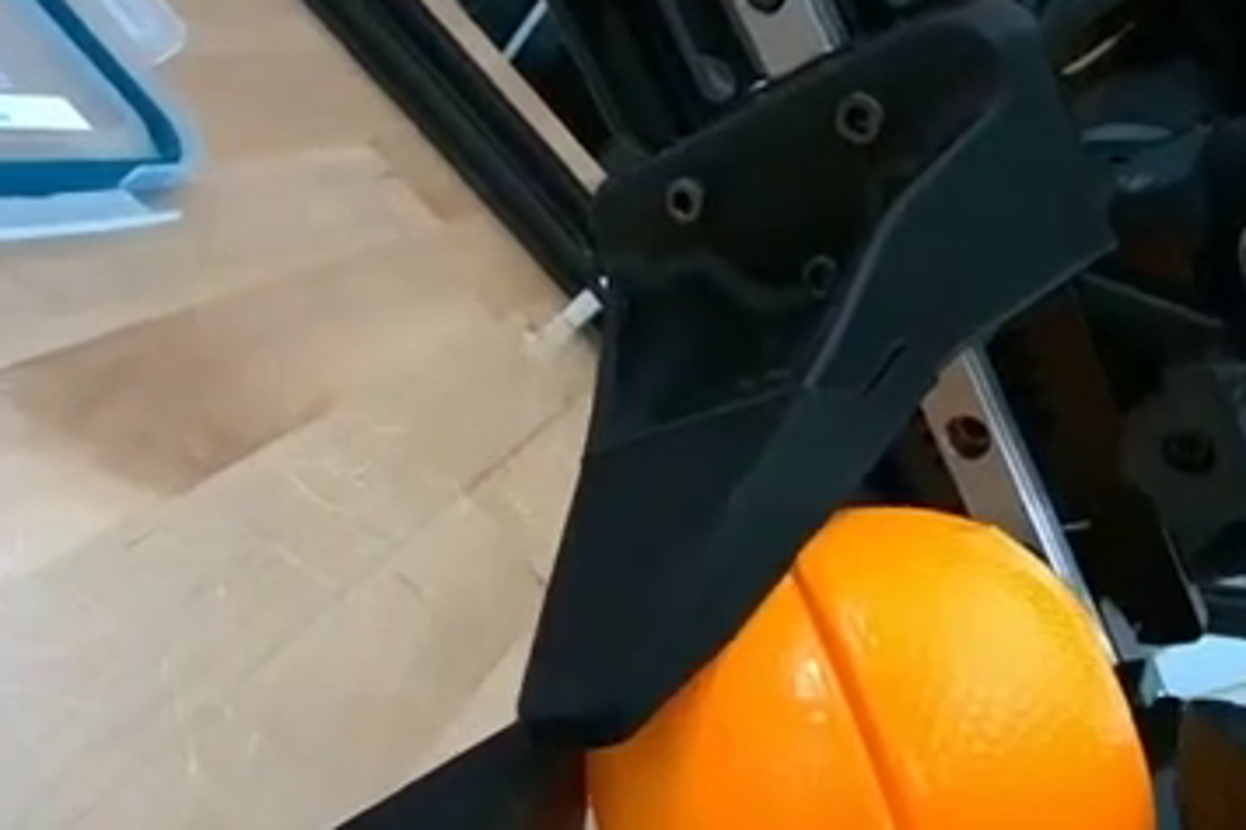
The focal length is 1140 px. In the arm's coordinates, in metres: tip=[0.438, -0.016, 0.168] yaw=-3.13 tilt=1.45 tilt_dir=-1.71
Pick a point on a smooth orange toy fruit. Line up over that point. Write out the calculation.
Smooth orange toy fruit: pixel (873, 803)
Where the gripper would land: (854, 751)
Gap right in the picture ≈ -0.005 m
Gap up in the picture ≈ -0.016 m
Picture right, in the arm's axes = (cos(yaw), sin(yaw)) = (cos(-3.13), sin(-3.13)) = (-1.000, -0.012)
Picture up, in the arm's axes = (-sin(yaw), cos(yaw)) = (0.012, -1.000)
Move = gap right × picture right + gap up × picture up = -0.005 × (-1.000, -0.012) + (-0.016) × (0.012, -1.000) = (0.005, 0.016) m
New position = tip + move = (0.438, -0.016) + (0.005, 0.016) = (0.443, 0.000) m
Distance to move = √(0.005² + 0.016²) = 0.017 m
Lined up to begin with (within 0.02 m)? 0.017 < 0.02, so yes
